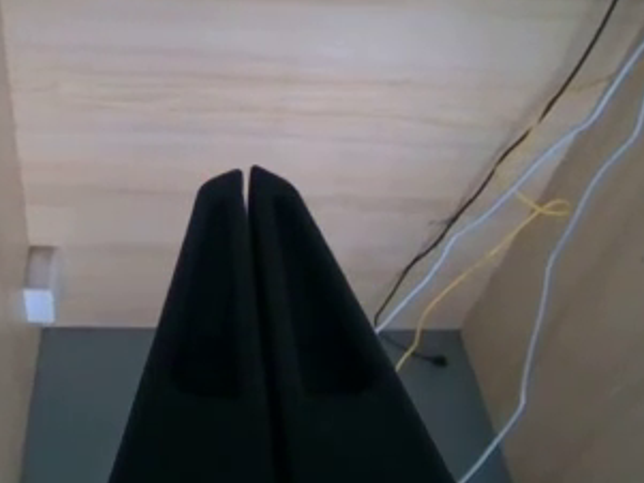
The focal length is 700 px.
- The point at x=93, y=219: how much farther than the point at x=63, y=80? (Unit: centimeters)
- Just about 17.6 centimetres.
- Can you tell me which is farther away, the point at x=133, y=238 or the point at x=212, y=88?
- I think the point at x=133, y=238.
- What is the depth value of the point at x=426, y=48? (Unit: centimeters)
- Roughly 88.8 centimetres.
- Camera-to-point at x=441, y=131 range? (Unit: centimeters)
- I'd estimate 99.3 centimetres.
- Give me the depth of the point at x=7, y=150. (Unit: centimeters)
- It's roughly 79.6 centimetres from the lens.
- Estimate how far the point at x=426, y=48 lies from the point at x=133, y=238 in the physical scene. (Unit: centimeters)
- Around 48.4 centimetres, point to point.
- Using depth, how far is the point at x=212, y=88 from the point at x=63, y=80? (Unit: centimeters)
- Just about 18.1 centimetres.
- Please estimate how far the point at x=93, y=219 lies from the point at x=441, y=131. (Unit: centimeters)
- About 49.6 centimetres.
